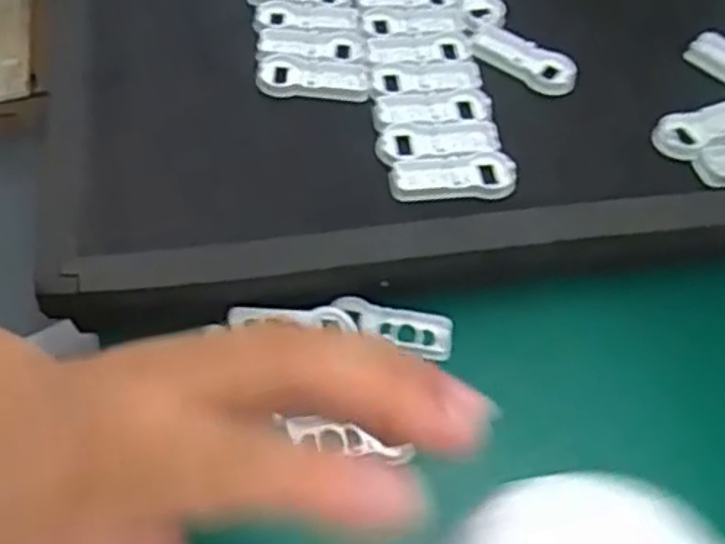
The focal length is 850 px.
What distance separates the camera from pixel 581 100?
1.467ft

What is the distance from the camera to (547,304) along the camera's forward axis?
1.429 ft

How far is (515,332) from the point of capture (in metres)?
0.44

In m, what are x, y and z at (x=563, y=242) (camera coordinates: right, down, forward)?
(0.086, -0.014, 0.382)

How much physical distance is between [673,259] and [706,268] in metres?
0.03

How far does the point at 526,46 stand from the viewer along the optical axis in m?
0.45

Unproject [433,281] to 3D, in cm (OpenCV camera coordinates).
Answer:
(3.1, 0.3, 38.9)

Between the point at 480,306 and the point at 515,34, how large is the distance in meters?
0.15

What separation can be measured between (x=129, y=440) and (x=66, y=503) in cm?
2.9

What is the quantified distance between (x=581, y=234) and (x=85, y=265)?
214 mm

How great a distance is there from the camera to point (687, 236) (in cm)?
39.2

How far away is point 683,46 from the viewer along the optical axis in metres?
0.46

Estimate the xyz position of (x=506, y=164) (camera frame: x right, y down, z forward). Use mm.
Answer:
(67, -52, 407)

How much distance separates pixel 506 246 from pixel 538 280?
37 millimetres

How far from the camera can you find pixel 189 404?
22.1 centimetres

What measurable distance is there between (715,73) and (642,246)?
0.399ft

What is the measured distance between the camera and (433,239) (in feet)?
1.23

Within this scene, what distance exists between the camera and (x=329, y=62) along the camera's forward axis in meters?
0.43
